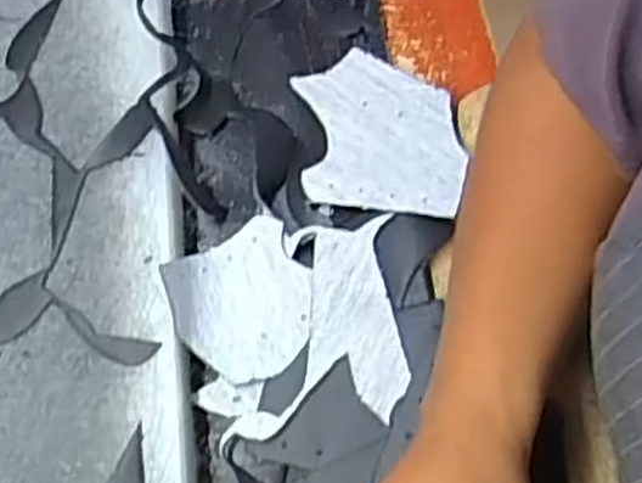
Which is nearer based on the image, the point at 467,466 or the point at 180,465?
the point at 467,466

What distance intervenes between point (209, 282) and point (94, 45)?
179 mm

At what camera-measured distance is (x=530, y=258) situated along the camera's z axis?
0.380 m

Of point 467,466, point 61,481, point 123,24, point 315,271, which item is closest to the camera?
point 467,466

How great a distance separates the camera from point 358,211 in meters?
0.528

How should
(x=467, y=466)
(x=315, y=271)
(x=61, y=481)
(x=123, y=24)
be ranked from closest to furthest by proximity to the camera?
(x=467, y=466)
(x=61, y=481)
(x=315, y=271)
(x=123, y=24)

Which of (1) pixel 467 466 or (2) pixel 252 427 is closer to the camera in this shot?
(1) pixel 467 466

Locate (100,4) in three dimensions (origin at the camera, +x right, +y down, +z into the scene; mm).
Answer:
(-147, -159, 593)

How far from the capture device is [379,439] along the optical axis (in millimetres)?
476

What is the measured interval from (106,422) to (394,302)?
0.563 feet

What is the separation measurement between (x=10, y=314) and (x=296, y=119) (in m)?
0.212

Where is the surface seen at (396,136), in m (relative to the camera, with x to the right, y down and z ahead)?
(0.047, -0.065, 0.540)

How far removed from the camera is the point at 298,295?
1.722 ft

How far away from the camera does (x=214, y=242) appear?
0.554 meters

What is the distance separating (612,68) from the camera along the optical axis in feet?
1.161

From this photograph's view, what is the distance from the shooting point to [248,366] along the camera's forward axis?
510 millimetres

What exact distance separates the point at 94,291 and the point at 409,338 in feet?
0.600

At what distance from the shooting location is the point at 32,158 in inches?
21.70

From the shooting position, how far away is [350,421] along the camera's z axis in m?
0.485

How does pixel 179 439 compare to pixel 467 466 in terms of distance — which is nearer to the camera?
pixel 467 466

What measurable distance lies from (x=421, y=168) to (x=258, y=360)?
0.492 feet

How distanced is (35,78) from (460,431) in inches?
14.96

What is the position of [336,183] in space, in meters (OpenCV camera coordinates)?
(0.010, -0.036, 0.538)
